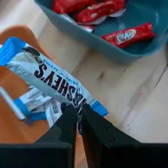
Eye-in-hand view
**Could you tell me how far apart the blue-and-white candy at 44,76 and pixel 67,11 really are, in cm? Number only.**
21

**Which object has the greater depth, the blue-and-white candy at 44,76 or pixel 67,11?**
pixel 67,11

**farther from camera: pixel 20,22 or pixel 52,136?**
pixel 20,22

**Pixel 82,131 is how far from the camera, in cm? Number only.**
9

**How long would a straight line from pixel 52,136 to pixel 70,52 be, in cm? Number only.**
24

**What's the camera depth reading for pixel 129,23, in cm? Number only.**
28

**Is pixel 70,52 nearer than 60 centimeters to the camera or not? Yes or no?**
Yes.

